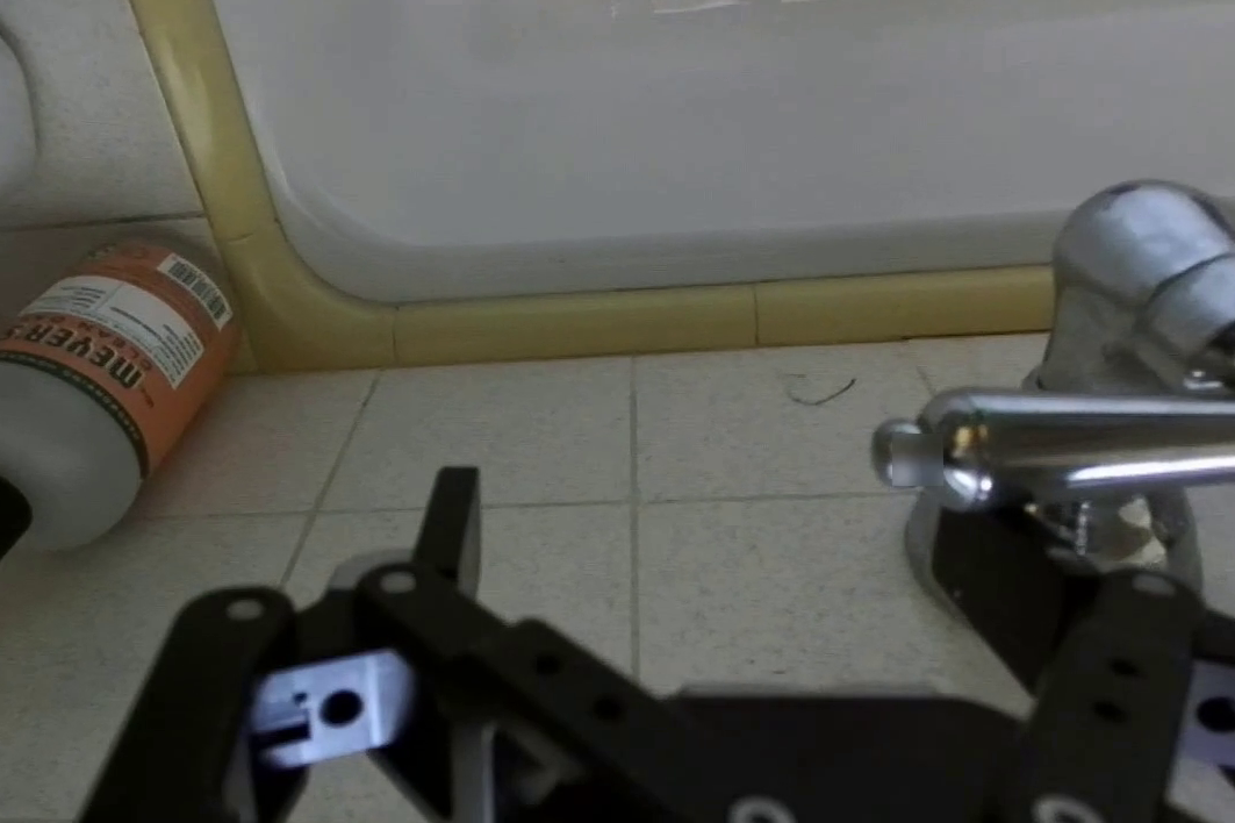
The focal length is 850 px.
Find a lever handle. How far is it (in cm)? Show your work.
Pixel: (1045, 452)
Edge pixels: (1076, 394), (1076, 499)
Span in the image = 499 - 394 = 105 px
Physical span ≈ 1.5 cm
Depth = focal length * physical span / span in the image = 850 * 1.5 / 105 = 12.1 cm
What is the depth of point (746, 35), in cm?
42.8
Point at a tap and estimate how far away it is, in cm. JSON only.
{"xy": [1137, 420], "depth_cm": 11.9}
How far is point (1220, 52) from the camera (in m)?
0.384
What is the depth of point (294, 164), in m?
0.348
